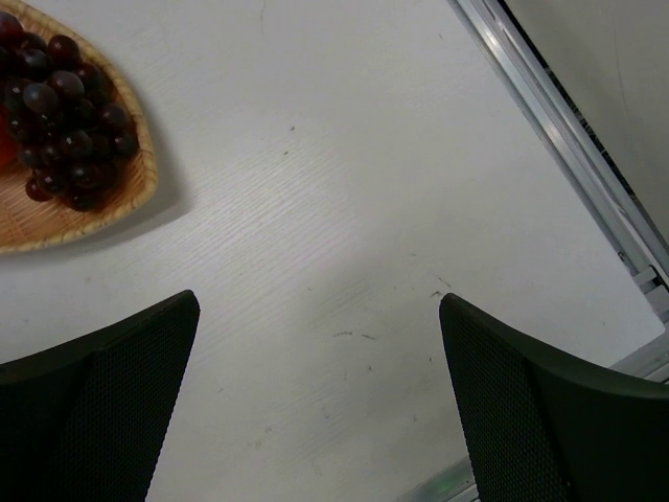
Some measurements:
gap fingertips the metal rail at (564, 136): 30.4 cm
